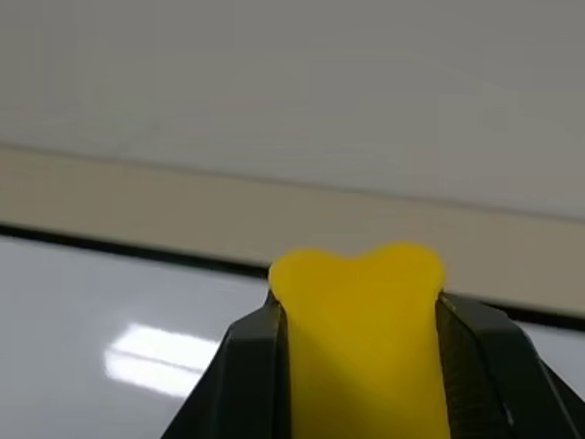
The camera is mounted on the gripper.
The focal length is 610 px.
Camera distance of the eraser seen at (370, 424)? Roughly 88 mm
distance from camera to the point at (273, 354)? Roughly 76 mm
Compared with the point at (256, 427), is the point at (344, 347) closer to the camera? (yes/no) No
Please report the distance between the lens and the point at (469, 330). Roughly 80 mm
